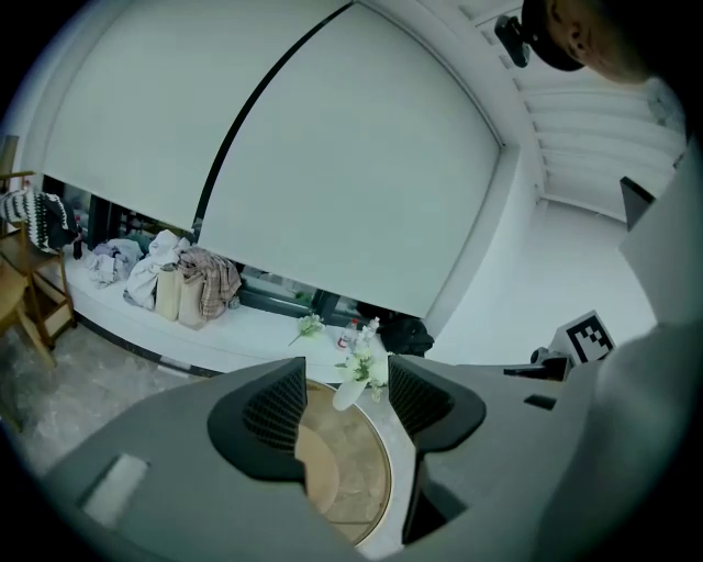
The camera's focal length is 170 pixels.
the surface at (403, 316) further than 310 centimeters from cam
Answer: No.
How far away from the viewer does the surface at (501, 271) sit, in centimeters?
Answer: 137.0 centimeters.
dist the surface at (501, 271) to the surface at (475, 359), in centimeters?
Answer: 126.5 centimeters.
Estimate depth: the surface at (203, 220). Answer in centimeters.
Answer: 61.3 centimeters.
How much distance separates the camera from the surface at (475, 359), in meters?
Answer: 1.820 meters.
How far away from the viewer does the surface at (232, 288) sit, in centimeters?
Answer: 72.5 centimeters.
